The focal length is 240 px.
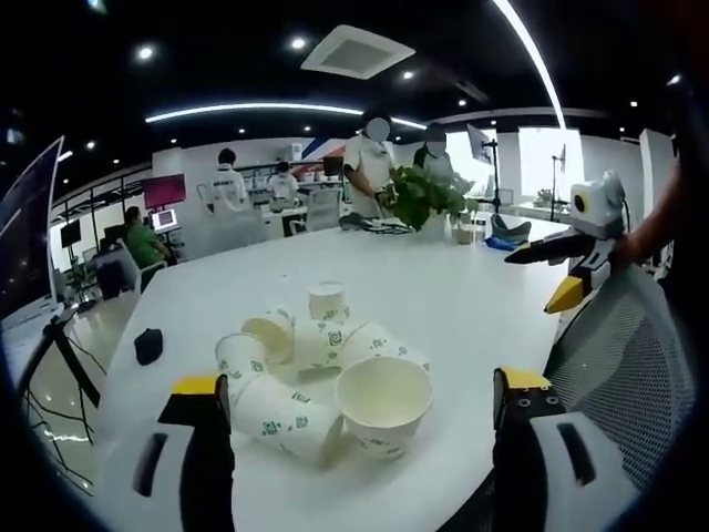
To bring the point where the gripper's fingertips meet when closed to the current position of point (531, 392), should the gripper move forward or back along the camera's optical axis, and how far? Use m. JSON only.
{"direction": "back", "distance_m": 0.056}

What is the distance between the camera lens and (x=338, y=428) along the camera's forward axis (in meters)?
0.168

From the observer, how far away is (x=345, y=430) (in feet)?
0.638

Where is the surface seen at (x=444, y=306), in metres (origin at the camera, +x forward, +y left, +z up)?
(0.417, -0.160, -0.076)

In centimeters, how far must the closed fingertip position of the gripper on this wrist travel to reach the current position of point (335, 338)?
14.8

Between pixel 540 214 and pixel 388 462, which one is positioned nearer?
pixel 388 462

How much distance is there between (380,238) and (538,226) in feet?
3.622

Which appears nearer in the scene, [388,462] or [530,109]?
[388,462]

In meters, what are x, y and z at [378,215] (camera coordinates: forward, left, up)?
(1.647, -0.133, 0.358)

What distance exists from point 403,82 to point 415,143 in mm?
2787

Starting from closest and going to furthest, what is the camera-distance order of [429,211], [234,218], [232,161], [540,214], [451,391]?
[451,391], [429,211], [234,218], [232,161], [540,214]

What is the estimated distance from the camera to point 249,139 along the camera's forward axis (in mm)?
4389

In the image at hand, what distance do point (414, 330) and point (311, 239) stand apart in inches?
33.06

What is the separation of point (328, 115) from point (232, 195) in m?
3.847

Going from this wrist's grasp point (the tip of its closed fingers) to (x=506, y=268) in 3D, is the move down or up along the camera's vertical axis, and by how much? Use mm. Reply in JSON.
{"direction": "up", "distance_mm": 42}

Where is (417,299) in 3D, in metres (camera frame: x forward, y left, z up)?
(0.456, -0.115, -0.068)

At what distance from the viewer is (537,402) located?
61mm

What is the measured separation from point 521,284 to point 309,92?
4.322m

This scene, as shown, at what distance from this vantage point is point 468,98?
3.550m

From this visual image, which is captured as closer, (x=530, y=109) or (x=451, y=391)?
(x=451, y=391)

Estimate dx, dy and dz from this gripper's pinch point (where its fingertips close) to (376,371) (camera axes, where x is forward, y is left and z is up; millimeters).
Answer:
(60, -16, -39)

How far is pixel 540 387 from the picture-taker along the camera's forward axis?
69mm

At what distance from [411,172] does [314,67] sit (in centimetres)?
228.5

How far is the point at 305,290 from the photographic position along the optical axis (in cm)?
53.3

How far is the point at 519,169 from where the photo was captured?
4148 mm

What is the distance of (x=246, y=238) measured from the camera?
1.065 meters

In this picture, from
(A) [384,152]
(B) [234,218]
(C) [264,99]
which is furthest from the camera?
(C) [264,99]
